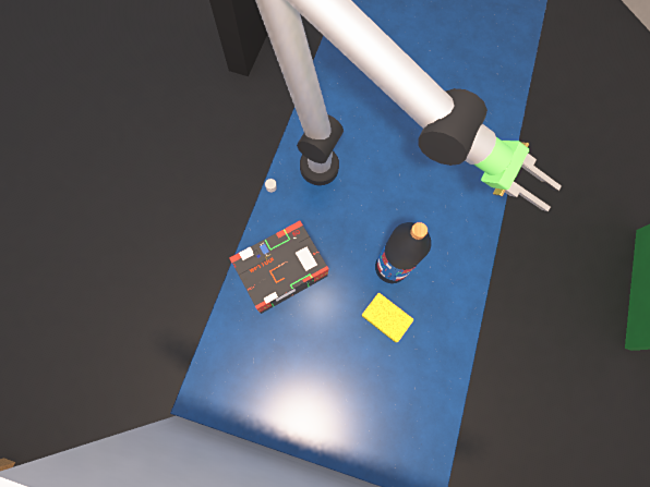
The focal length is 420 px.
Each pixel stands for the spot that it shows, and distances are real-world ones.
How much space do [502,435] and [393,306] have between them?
3.768 feet

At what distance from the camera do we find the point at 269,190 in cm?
116.4

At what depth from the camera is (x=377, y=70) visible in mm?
649

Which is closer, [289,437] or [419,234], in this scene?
[419,234]

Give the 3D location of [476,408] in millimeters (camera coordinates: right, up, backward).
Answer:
(655, -714, -1831)

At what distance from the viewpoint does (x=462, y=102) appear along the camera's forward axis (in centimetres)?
66.6

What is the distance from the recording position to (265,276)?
101.9cm

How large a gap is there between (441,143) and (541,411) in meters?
1.647

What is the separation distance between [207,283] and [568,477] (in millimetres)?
1758

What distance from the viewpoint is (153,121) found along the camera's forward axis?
2.194 metres

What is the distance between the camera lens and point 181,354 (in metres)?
1.862

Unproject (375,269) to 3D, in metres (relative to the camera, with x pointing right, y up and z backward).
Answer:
(0.134, -0.069, -1.116)

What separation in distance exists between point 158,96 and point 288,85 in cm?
166.3

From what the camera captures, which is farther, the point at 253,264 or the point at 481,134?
the point at 253,264

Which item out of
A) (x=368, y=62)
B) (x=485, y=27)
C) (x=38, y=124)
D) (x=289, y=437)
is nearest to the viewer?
(x=368, y=62)

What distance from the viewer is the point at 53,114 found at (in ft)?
7.178

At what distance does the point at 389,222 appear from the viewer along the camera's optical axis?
45.71 inches
